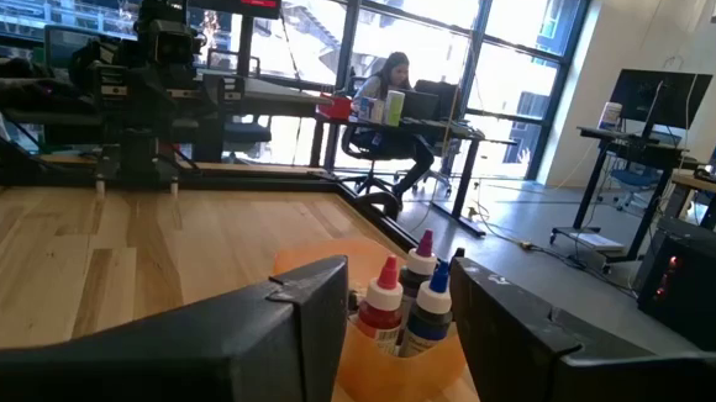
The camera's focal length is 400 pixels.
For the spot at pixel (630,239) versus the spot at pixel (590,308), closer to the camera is the spot at pixel (590,308).
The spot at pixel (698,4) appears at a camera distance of 4.23 metres.
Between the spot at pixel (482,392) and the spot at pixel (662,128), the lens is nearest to the spot at pixel (482,392).
